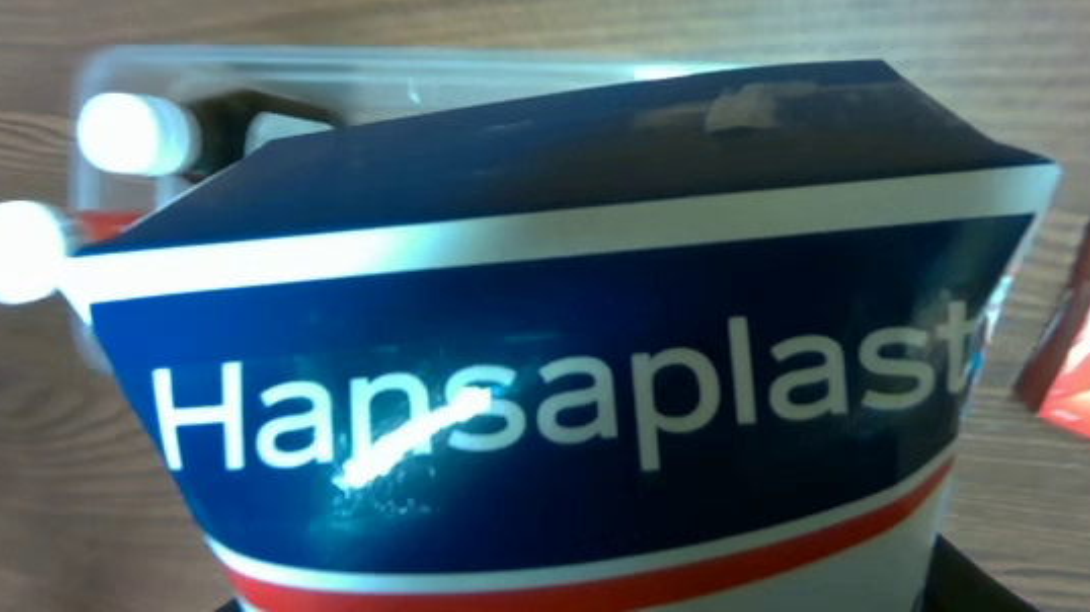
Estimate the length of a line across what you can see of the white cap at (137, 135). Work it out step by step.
Actual span ≈ 2.9 cm
Edges: (134, 172), (141, 96)
Span in pixels = sqrt((141 - 134)^2 + (172 - 96)^2) = 76 px
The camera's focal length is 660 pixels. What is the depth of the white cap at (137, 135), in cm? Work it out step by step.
Depth = focal length * actual span / span in pixels = 660 * 2.9 / 76 = 25.2 cm
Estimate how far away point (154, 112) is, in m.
0.24
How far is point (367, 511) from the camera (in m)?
0.05
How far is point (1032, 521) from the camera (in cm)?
29.9
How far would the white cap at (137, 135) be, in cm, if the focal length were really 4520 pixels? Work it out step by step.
Depth = focal length * actual span / span in pixels = 4520 * 2.9 / 76 = 172.5 cm
